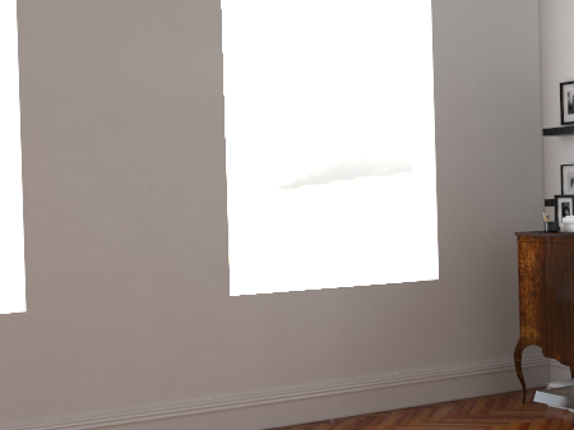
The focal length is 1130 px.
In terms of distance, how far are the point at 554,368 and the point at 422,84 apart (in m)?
2.38

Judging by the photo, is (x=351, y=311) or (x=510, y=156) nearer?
(x=351, y=311)

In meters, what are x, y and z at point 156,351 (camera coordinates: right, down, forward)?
(-0.79, 0.83, 7.03)

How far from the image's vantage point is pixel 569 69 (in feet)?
26.9

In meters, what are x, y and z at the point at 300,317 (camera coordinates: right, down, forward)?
(0.09, 0.67, 7.50)

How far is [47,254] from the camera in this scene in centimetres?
672

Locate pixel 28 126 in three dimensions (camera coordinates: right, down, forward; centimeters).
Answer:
(-147, -50, 667)

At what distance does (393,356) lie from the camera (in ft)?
25.7

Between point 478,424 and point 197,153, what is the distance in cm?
249

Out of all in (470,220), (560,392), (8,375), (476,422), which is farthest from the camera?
(470,220)

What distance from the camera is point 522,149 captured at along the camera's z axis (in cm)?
840

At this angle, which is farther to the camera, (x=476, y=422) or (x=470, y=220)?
(x=470, y=220)

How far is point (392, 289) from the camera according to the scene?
7.84 meters

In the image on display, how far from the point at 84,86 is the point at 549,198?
3.62m

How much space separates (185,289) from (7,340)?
1108 mm

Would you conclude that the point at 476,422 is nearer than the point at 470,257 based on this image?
Yes

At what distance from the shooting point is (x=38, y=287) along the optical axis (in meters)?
6.69

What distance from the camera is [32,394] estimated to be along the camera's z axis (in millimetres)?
6674

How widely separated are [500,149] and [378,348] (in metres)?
1.78

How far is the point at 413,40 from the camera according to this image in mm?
8209

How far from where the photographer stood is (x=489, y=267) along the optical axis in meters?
8.25

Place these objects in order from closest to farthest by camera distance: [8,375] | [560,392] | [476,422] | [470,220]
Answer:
[560,392] < [8,375] < [476,422] < [470,220]

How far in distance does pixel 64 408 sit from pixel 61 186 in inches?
50.9
